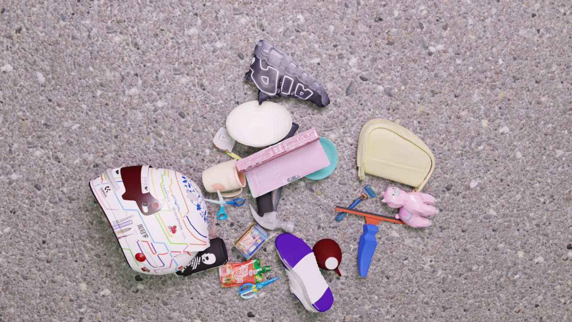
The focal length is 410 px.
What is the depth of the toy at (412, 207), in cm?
117.3
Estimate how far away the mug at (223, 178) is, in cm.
114.5
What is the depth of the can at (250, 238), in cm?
118.0
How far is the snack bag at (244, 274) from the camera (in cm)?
120.4
